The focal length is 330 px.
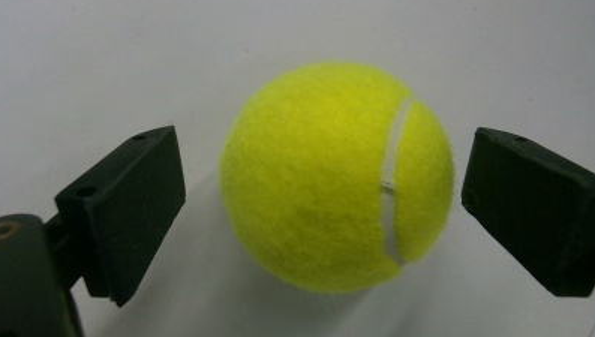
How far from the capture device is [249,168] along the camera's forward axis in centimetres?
7.4

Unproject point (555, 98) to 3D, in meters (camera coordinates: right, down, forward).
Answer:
(0.135, -0.037, 0.167)

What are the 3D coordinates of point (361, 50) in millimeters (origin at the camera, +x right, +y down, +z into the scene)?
(30, -56, 152)

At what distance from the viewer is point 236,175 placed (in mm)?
77

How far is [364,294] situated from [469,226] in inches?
2.18

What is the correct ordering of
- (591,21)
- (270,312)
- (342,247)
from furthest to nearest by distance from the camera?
(591,21), (270,312), (342,247)

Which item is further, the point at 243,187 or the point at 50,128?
the point at 50,128

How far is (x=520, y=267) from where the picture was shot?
0.14m

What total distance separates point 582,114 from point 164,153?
0.20 metres

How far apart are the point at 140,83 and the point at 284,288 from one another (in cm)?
9.6

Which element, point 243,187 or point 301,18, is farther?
point 301,18

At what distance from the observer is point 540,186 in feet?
0.23

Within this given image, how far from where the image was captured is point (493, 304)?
12.8 cm

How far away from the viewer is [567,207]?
6.5cm

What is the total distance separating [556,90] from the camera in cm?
16.9

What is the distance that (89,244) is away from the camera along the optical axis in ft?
0.20

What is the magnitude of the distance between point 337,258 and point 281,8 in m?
0.12

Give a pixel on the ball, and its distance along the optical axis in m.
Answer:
[337, 174], 0.066 m
